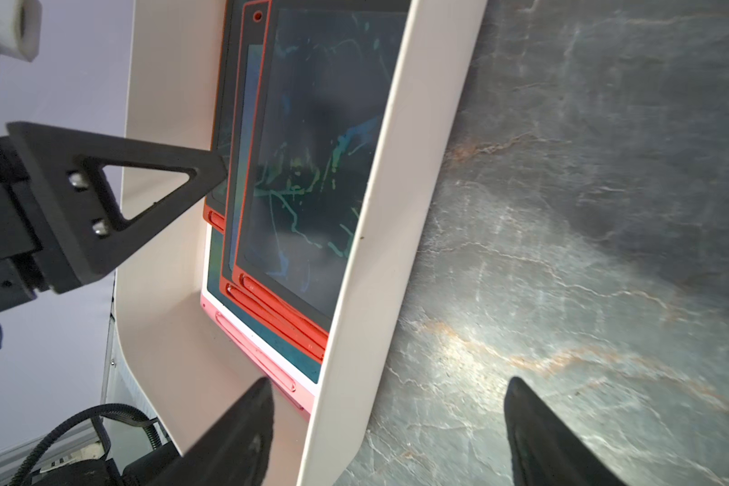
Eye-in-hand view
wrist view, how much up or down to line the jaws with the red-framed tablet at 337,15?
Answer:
11.1 centimetres up
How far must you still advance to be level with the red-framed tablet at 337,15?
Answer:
15.2 centimetres
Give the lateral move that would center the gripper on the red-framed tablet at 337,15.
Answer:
3.1 centimetres to the left
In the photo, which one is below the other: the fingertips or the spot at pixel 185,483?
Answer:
the spot at pixel 185,483
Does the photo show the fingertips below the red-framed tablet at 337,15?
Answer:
yes
